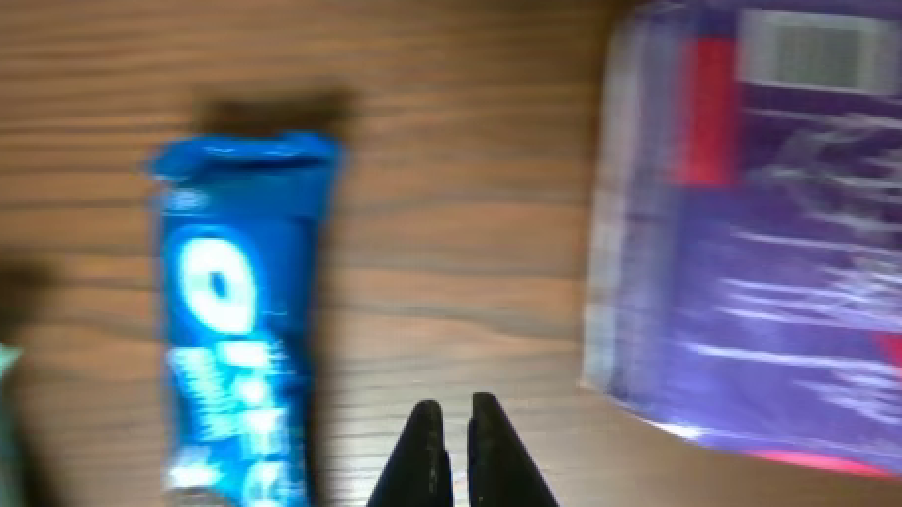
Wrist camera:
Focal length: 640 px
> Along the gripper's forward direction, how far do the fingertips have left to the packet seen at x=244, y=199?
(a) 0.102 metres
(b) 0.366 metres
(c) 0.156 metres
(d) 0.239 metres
a
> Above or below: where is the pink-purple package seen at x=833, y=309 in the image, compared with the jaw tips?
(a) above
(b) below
a
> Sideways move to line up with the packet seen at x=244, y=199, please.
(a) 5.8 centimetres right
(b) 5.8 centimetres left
b
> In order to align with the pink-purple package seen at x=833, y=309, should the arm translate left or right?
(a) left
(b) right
b
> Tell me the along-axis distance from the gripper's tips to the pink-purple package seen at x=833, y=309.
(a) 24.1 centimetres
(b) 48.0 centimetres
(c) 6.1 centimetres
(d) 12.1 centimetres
c
